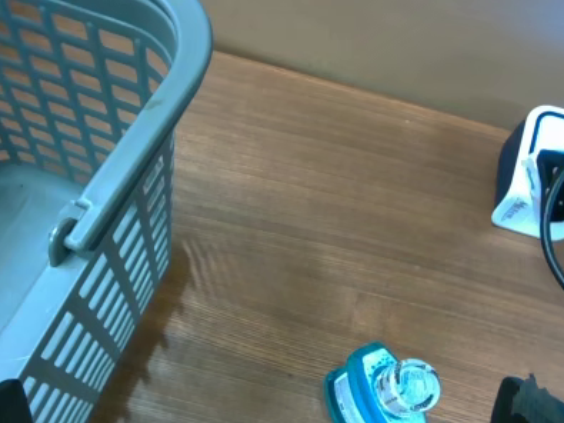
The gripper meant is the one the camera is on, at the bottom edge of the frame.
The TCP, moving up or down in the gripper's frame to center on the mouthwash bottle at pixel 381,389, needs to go 146 millimetres down.
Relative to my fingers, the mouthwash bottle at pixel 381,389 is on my right.
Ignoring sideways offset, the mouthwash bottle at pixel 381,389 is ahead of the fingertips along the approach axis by 156 millimetres.
